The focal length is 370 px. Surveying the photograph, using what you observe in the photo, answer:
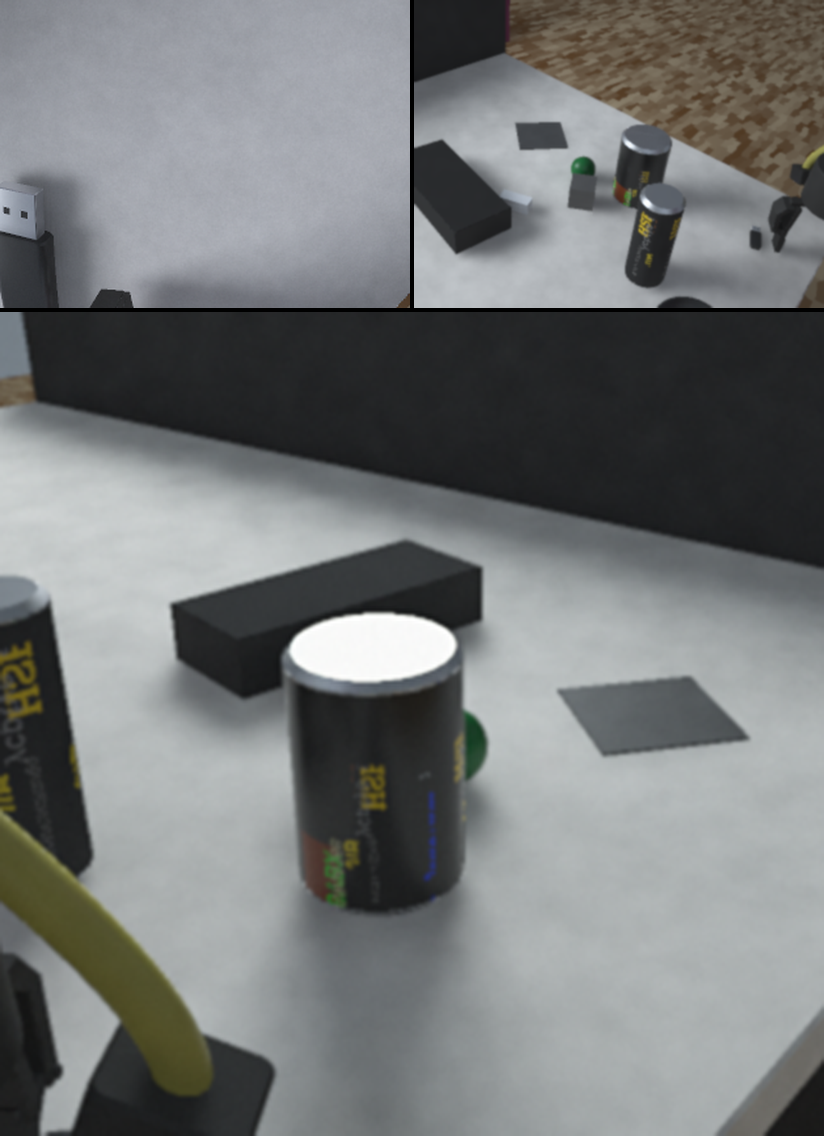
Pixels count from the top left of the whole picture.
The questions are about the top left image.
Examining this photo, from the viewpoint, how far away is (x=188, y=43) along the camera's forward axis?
0.074m

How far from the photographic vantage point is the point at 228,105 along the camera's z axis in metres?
0.077

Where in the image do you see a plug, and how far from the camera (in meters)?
(25,261), 0.083 meters

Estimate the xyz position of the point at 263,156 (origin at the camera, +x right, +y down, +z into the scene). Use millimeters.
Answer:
(13, 1, 79)

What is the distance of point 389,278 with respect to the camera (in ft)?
0.272

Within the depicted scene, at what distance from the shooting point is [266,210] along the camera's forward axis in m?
0.082

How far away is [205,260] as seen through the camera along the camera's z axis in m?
0.086

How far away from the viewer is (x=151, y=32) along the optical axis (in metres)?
0.075

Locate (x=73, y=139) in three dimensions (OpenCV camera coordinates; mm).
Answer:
(-30, -4, 82)

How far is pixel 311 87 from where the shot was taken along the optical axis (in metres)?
0.074

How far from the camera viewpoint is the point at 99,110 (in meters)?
0.080

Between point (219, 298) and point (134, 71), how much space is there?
5.8cm

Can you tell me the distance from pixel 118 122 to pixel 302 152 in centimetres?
4.0
